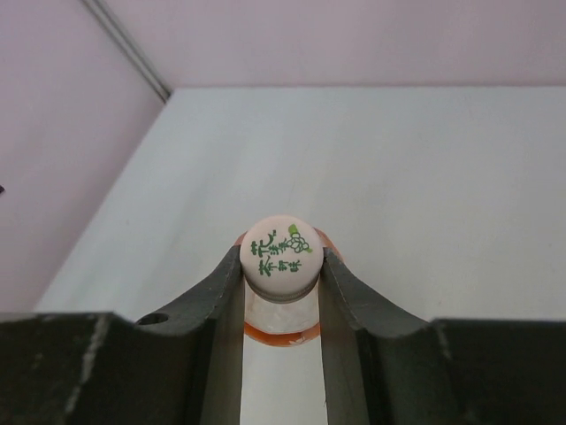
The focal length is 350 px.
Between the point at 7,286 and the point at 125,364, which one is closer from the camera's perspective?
the point at 125,364

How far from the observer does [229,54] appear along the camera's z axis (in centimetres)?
72.1

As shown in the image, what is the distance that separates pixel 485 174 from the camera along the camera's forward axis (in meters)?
0.492

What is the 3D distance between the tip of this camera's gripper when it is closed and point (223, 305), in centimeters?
6.4

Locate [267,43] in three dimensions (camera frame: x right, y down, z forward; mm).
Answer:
(-38, -330, 665)

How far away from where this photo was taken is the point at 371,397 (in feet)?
0.210

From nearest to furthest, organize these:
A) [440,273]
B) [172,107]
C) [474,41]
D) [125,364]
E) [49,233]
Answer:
[125,364] < [440,273] < [474,41] < [49,233] < [172,107]

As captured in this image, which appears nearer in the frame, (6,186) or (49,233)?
(6,186)

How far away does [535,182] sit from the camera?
463 millimetres

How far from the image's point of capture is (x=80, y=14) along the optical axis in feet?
2.262

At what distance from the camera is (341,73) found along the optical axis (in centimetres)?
66.5

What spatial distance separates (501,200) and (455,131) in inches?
5.48

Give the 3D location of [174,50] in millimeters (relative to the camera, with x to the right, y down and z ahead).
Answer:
(-250, -366, 763)

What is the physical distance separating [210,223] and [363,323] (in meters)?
0.569

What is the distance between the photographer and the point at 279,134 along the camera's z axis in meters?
0.672

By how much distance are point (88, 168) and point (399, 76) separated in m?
0.678

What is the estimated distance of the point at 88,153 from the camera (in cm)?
75.9

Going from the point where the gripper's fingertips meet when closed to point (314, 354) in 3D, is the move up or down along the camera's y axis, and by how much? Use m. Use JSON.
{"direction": "down", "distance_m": 0.165}

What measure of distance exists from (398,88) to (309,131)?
0.585ft

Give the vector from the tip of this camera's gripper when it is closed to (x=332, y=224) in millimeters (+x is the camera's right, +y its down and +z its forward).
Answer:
(71, -2, 386)

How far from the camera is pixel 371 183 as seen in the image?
21.55 inches

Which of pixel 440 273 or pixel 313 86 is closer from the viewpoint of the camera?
pixel 440 273

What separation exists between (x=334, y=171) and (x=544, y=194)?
29.5 centimetres

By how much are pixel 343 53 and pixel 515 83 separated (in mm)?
290

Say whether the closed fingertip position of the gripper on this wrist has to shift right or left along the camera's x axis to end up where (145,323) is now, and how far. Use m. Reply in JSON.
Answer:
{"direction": "left", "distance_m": 0.028}

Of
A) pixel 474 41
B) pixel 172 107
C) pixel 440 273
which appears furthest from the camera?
pixel 172 107

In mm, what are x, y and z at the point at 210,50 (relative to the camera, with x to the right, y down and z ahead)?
(-163, -349, 730)
